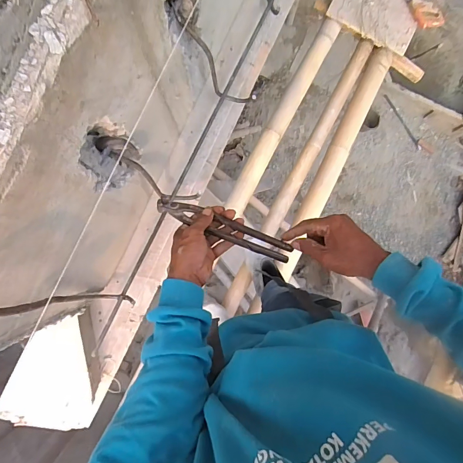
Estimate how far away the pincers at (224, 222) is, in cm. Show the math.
Edge pixels: (157, 205), (287, 256)
Physical size ≈ 21.1 cm
Apparent size = √((287 - 157)² + (256 - 205)²) = 140 px
Focal length ≈ 350 px
Distance = focal length · physical size / apparent size = 350 · 21.1 / 140 = 52.8 cm
